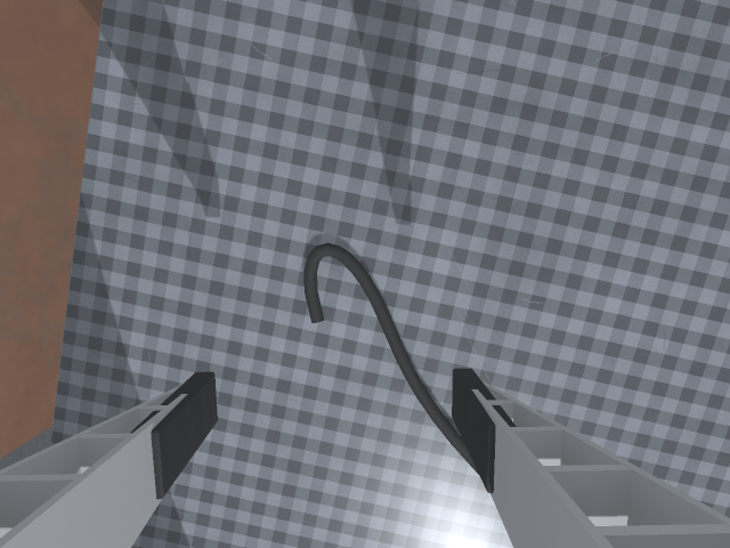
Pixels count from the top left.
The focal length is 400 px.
The image puts pixel <251, 6> at a depth of 19.5 cm.
From the viewpoint of this photo, pixel <256, 98> is 20.1 cm away.
The depth of pixel <171, 239> is 21.2 cm.
From the viewpoint of this photo, pixel <567, 42> is 19.3 cm away.
